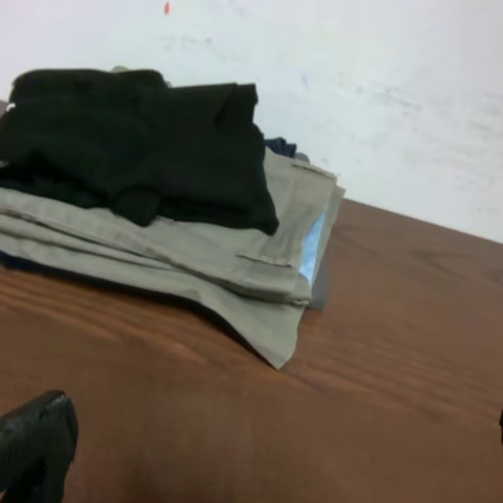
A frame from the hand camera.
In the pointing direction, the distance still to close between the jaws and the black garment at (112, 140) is 10.3 in.
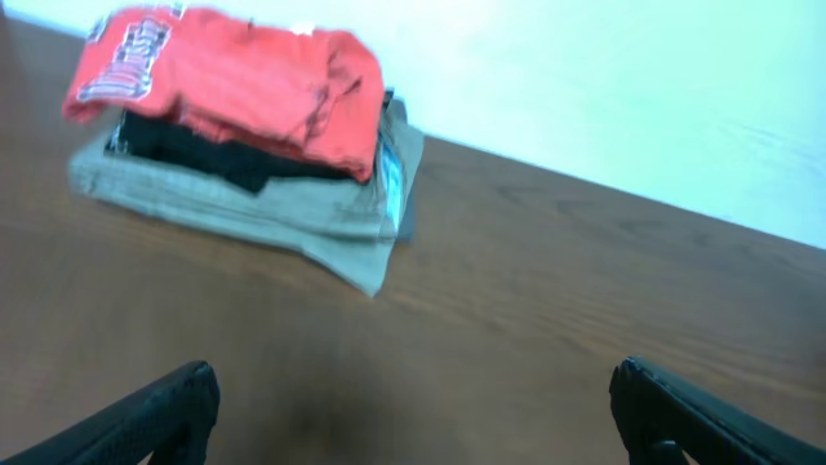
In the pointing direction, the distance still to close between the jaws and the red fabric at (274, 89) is 11.9 in.
